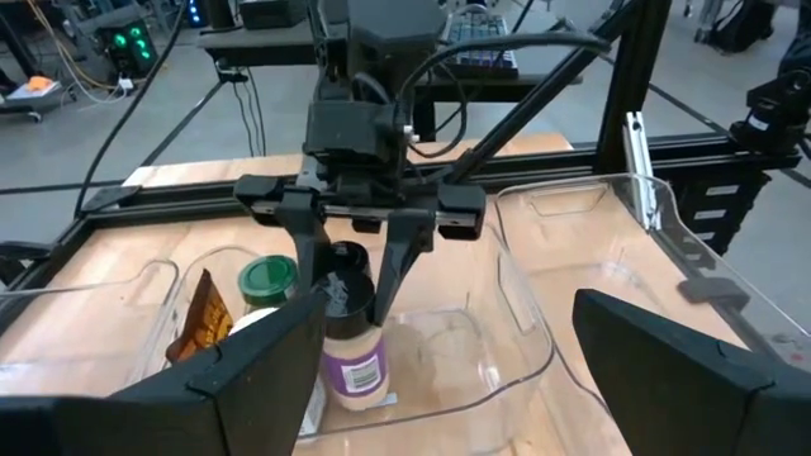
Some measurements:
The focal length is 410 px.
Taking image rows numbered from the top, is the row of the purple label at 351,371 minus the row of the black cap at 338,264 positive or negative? positive
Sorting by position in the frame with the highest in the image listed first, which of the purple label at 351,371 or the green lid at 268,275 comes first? the green lid
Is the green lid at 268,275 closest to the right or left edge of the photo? left
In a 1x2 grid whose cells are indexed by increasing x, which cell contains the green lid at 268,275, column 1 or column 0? column 0
